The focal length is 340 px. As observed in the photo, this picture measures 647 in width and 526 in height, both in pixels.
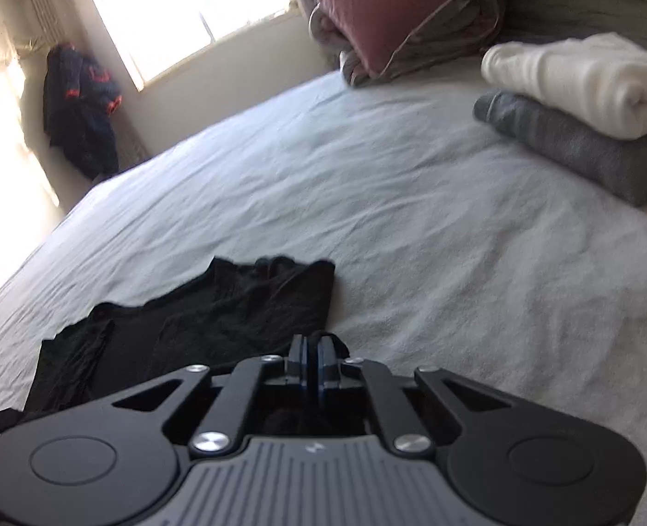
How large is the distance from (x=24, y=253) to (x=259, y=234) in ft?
7.27

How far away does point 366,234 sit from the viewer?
255 mm

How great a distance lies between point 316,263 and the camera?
0.719 ft

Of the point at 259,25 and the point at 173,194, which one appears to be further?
the point at 259,25

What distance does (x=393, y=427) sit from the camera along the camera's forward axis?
6.1 cm

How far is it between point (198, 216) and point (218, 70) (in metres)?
2.27

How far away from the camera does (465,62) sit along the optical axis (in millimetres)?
616

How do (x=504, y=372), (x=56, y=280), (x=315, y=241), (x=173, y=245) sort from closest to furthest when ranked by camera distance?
(x=504, y=372) < (x=315, y=241) < (x=173, y=245) < (x=56, y=280)

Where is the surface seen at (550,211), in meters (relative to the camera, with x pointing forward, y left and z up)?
(0.191, -0.152, 0.034)

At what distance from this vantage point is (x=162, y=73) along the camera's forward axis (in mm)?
2134

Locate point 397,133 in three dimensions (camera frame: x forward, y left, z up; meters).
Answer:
(0.392, -0.091, 0.158)

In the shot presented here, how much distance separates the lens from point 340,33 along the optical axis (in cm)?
72.9

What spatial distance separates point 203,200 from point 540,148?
0.46 metres

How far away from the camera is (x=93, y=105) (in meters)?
1.89

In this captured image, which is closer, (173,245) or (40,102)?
(173,245)

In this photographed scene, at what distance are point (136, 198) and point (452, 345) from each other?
2.913 feet

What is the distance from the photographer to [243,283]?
0.25 meters
